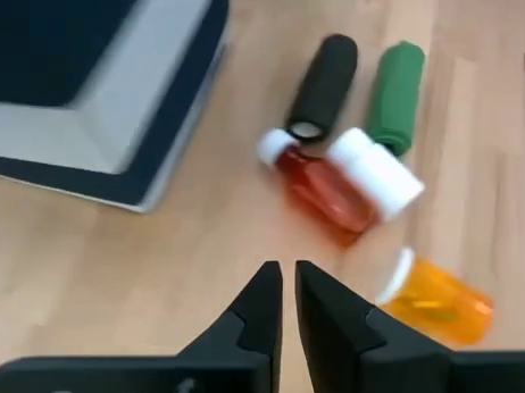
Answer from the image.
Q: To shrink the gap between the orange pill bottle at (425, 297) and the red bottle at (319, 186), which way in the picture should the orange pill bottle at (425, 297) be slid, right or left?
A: Left.
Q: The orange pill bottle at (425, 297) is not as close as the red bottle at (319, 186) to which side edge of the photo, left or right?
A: Left.
